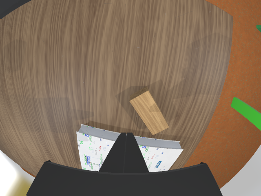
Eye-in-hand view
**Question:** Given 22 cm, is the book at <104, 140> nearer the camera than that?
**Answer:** Yes

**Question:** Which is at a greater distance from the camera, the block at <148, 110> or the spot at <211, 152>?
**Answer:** The spot at <211, 152>

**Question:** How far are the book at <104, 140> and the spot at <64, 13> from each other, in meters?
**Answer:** About 0.216 m

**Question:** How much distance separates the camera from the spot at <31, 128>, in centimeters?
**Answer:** About 21.2 cm

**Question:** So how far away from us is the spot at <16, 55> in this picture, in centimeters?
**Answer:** About 14.1 cm

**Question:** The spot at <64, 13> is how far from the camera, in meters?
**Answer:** About 0.119 m

